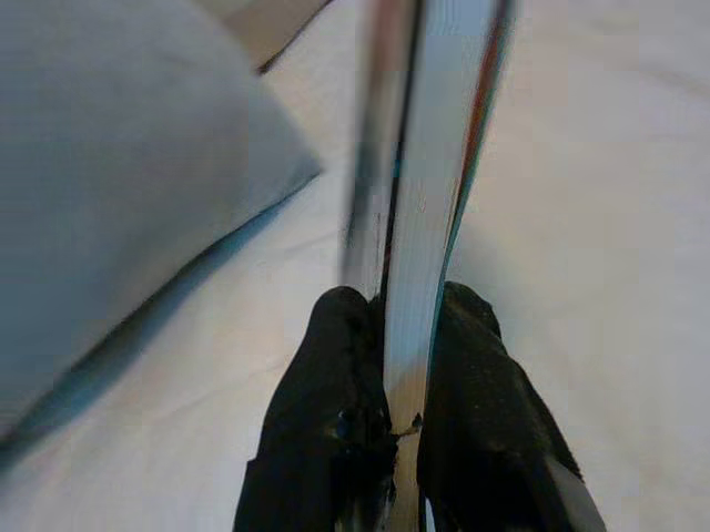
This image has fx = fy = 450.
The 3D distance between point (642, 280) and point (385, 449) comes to 0.285 meters.
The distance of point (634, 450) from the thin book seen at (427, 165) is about 0.232 meters.
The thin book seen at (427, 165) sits 0.061 meters from the camera.
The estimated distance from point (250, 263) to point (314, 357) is 0.288 meters.
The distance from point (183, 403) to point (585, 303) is 0.257 meters.
